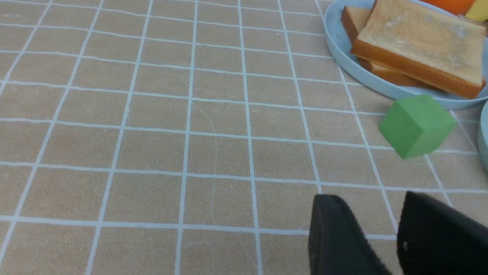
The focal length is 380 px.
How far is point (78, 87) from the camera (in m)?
0.305
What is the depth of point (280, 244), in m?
0.237
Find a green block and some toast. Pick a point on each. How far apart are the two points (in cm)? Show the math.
Green block: pixel (417, 125), depth ≈ 28.2 cm
Toast: pixel (417, 40), depth ≈ 36.2 cm
Gap in the image plane ≈ 9.0 cm
Depth gap = 36.2 − 28.2 = 8.0 cm
Distance = √(gap in the image plane² + depth gap²) = √(9.0² + 8.0²) = 12.0 cm
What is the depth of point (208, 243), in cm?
23.1
